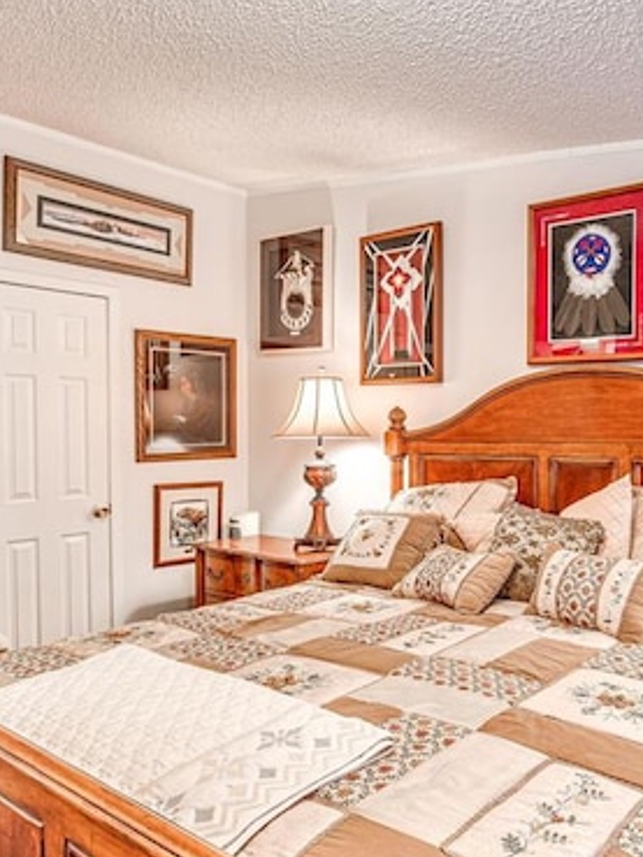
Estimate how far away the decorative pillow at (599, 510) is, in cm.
289.3
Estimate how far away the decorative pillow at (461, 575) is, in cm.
272.3
